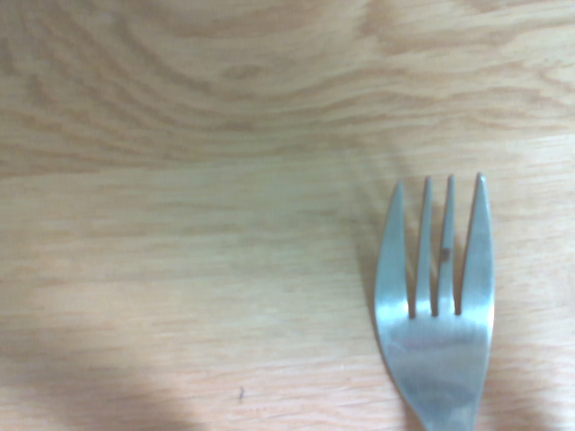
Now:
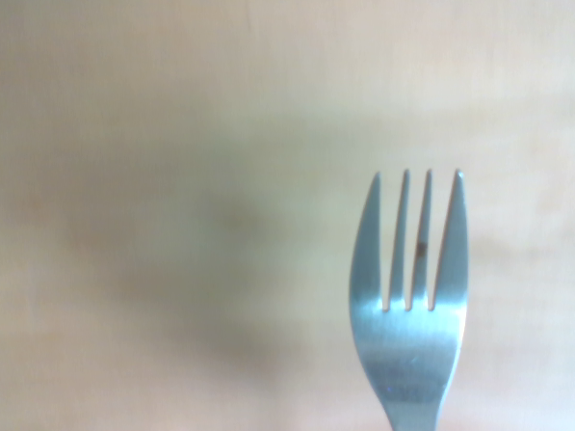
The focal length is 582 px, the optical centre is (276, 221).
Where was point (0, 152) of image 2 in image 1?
out of view
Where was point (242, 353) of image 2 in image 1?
out of view
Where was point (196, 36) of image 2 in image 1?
[162, 398]
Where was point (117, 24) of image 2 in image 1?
[51, 382]
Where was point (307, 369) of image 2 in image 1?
out of view
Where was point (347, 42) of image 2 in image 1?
[369, 409]
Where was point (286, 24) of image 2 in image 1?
[287, 384]
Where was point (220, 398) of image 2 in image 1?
out of view
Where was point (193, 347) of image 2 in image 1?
out of view
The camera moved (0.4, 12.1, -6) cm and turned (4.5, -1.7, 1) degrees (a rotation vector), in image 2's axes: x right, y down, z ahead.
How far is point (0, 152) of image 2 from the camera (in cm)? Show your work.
Same point in image 1: out of view, so can't triangulate
Depth by eye ~ 21.2 cm
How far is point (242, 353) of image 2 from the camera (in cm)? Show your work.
Same point in image 1: out of view, so can't triangulate
Depth by eye ~ 21.4 cm
